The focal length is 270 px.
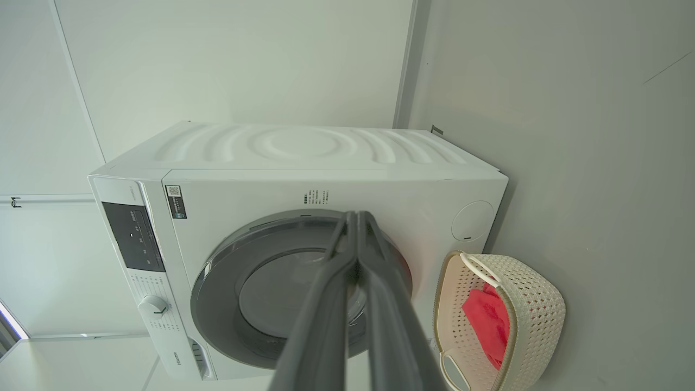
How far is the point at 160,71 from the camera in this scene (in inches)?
27.60

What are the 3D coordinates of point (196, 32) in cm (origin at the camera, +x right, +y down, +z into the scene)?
(-38.8, -41.8, 67.9)

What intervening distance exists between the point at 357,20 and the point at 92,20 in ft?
2.212

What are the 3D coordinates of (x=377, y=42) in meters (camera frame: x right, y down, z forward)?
(0.088, -0.426, 0.749)

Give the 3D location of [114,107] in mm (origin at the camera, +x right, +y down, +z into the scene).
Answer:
(-640, -237, 719)

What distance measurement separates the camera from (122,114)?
0.726 meters

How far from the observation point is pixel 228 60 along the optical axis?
71.2 cm

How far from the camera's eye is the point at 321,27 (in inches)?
28.43

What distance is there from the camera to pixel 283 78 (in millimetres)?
744

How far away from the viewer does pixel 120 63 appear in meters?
0.670

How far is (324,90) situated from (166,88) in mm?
432

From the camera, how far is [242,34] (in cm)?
69.5

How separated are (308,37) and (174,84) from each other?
15.33 inches

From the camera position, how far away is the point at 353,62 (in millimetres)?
759

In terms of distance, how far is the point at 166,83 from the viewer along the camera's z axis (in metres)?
0.715
